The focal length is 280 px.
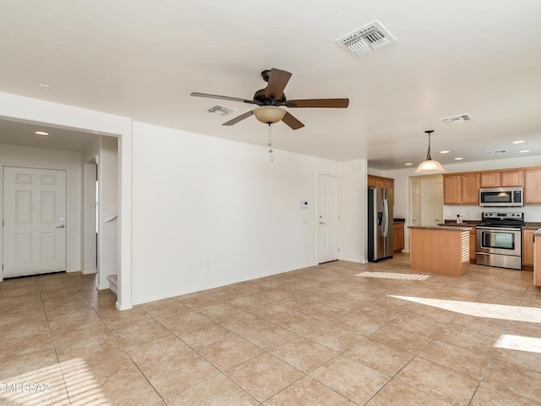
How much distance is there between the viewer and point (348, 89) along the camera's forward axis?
2827 mm

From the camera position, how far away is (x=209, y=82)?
8.75ft

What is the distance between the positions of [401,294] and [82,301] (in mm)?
4736

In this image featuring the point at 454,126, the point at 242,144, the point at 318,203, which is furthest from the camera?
the point at 318,203

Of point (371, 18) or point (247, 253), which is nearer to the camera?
point (371, 18)

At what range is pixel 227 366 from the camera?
241 centimetres

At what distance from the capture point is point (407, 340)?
284 centimetres

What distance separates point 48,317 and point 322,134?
14.8ft

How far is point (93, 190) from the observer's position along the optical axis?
5.94 meters

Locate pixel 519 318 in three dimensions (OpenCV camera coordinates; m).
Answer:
(3.02, 1.39, 3.38)

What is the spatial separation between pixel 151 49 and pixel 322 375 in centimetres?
288

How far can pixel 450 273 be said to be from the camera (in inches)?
216

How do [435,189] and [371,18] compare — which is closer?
[371,18]

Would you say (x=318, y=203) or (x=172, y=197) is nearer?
(x=172, y=197)

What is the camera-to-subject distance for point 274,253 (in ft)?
18.7

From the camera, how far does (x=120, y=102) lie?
320 cm

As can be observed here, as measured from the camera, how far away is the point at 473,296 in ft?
13.9

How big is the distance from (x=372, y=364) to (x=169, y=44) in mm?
3043

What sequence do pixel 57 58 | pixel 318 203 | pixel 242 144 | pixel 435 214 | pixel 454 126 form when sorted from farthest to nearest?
pixel 435 214, pixel 318 203, pixel 242 144, pixel 454 126, pixel 57 58

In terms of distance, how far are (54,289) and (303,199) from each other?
485cm

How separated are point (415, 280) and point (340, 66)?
4362 mm

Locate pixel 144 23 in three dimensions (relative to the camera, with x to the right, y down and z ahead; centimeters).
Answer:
(-82, -117, 184)

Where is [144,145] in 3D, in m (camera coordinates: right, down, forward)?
(-1.78, -0.82, 4.01)
